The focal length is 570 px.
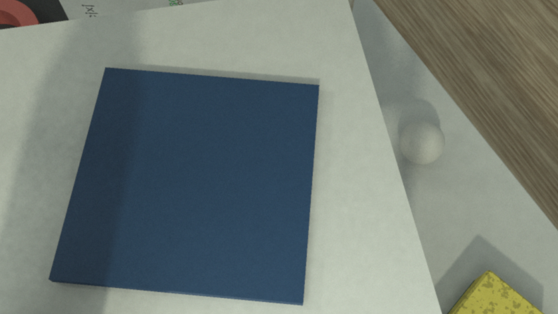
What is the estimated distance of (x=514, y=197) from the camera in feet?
1.813

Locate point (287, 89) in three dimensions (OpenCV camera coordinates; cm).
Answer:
(0.4, -3.3, 27.7)

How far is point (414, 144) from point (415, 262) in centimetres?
30.4

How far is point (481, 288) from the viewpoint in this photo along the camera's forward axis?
0.476 m

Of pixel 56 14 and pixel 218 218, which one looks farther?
pixel 56 14

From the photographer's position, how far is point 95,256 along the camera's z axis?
9.47 inches

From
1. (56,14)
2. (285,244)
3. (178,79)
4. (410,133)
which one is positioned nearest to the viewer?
(285,244)

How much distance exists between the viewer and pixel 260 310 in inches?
9.29

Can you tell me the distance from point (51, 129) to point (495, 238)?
0.417m

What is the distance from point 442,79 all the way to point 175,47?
1.319 meters

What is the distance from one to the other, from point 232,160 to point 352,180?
5.6 cm

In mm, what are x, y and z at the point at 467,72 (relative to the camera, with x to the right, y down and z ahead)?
(502, -225, 1520)

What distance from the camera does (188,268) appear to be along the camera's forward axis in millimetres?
239

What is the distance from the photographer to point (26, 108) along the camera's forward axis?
0.277 m

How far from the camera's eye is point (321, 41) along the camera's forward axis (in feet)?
0.969

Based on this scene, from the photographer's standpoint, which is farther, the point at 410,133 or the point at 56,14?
the point at 56,14

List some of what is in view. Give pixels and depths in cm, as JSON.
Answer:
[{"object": "tile", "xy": [193, 188], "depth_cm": 25.4}]

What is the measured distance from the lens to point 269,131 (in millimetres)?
267
